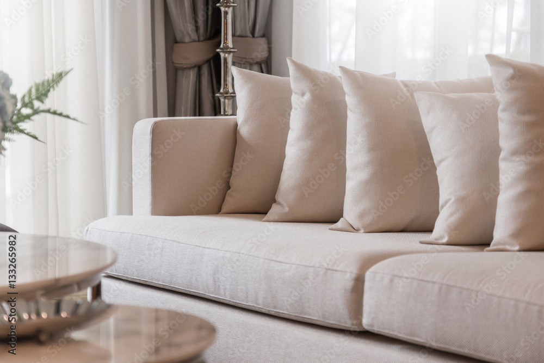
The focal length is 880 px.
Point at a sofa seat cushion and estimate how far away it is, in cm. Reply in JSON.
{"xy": [257, 260], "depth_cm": 229.9}
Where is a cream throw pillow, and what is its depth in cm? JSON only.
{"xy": [391, 153], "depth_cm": 248.4}
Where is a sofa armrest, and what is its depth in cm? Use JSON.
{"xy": [182, 164], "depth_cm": 282.0}
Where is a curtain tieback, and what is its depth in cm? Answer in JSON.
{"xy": [210, 49], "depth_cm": 411.8}
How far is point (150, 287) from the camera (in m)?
2.59
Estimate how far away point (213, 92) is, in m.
4.16
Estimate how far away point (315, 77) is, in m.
2.69
